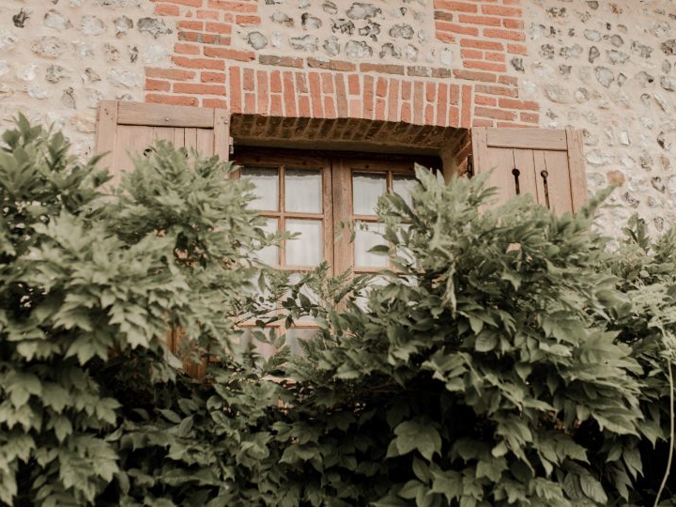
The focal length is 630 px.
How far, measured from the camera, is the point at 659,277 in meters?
3.08

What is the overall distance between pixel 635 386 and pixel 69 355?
207 centimetres

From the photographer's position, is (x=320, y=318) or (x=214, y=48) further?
(x=214, y=48)

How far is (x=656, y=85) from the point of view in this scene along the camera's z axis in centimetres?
411

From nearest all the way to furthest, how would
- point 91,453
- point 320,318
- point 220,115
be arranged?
point 91,453 < point 320,318 < point 220,115

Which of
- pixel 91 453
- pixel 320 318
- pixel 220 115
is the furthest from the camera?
pixel 220 115

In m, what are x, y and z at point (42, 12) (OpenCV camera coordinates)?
(-1.60, -1.30, 3.39)

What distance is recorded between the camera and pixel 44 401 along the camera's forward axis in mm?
2040

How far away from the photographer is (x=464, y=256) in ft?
7.85

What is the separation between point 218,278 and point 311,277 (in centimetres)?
63

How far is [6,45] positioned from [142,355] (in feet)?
6.58

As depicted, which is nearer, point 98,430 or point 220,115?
point 98,430

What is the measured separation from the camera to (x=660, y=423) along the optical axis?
9.06 feet

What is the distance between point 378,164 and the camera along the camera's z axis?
156 inches

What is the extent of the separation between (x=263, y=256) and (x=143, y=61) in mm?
1262

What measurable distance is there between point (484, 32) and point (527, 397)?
8.11 feet

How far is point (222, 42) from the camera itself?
3548mm

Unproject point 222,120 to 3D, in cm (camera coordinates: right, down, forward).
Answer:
(-62, -71, 336)

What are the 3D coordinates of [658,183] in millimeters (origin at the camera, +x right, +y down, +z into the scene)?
(2027, -442, 3974)

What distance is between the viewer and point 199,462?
2.40 meters

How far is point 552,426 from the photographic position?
2619 millimetres

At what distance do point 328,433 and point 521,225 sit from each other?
3.86ft

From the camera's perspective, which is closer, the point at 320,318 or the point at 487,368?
the point at 487,368
